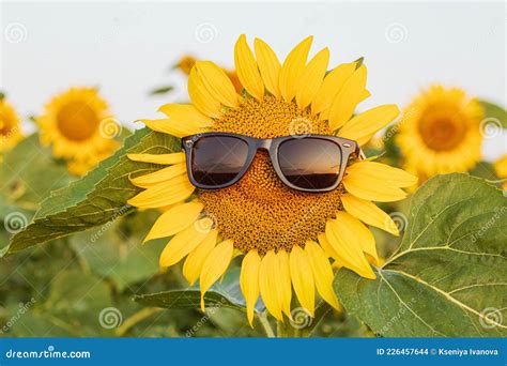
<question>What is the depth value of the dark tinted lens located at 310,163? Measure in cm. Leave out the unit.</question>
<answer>81.8</answer>
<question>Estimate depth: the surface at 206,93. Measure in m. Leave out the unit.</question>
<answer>0.831</answer>
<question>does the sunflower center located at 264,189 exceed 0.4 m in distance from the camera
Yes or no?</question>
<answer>Yes.</answer>
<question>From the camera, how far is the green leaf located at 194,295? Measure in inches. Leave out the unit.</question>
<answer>34.0</answer>
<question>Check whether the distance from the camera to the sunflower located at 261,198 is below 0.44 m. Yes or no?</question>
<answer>No.</answer>
